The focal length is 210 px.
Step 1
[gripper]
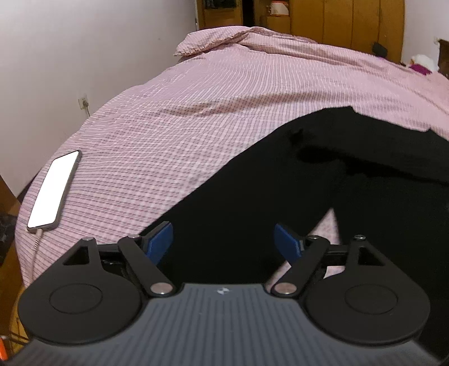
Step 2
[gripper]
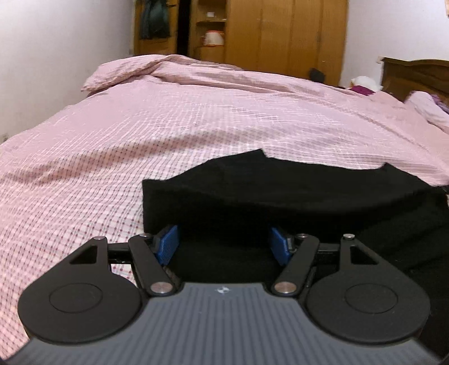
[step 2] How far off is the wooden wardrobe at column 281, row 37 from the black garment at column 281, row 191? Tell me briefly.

Around 274.0 cm, point to point.

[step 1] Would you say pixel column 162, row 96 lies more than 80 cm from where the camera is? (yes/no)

No

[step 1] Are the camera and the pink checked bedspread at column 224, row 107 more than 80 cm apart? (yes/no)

No

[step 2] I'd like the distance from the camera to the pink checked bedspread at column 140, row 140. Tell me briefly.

Roughly 28.7 cm from the viewpoint.

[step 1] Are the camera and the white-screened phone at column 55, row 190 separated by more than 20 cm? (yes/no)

Yes

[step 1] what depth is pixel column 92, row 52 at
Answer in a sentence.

That's 117.1 cm.

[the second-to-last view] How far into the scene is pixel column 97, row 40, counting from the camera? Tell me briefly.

116.8 cm.

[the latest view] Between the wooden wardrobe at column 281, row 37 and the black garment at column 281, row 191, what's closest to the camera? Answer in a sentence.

Pretty sure it's the black garment.

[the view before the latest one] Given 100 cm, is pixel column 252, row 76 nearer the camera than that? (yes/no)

Yes

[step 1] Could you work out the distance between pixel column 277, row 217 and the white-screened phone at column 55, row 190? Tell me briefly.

Somewhere around 32.9 cm.

